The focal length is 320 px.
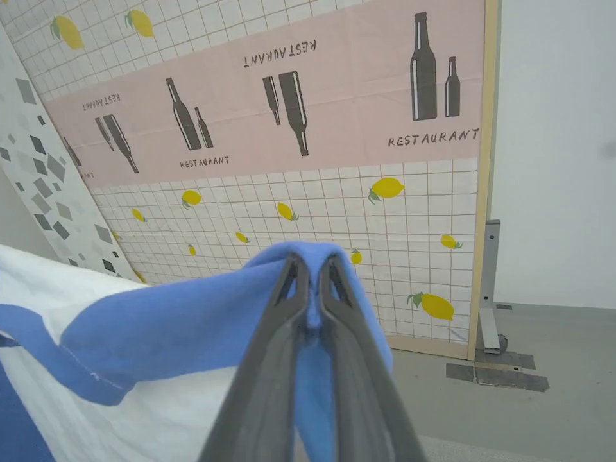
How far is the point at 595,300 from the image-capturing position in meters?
0.88

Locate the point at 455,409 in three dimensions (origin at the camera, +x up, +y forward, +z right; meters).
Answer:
(-0.453, 0.800, 0.374)

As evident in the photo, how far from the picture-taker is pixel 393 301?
89.0 cm

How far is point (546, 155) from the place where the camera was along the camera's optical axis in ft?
2.44

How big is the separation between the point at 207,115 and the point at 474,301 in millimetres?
820

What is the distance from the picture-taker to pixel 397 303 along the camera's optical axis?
88.9 cm

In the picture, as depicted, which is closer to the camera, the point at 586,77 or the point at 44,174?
the point at 586,77

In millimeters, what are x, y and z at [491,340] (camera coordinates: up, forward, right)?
(-301, 869, 503)

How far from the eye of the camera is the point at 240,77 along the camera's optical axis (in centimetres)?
71.5

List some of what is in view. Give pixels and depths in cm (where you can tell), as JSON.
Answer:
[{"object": "garment", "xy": [175, 327]}, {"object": "pale wall", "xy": [598, 154], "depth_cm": 70.4}]

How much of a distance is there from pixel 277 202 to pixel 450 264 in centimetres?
46.3

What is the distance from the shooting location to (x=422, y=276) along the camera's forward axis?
81.2 cm

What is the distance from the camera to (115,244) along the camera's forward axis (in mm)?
1256

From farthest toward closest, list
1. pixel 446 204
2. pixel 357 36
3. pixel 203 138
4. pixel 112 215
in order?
pixel 112 215 → pixel 203 138 → pixel 446 204 → pixel 357 36

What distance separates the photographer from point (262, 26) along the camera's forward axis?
0.64 meters

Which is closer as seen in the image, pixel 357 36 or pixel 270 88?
pixel 357 36

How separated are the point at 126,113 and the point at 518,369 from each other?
129.6 cm

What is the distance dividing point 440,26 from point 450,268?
1.688ft
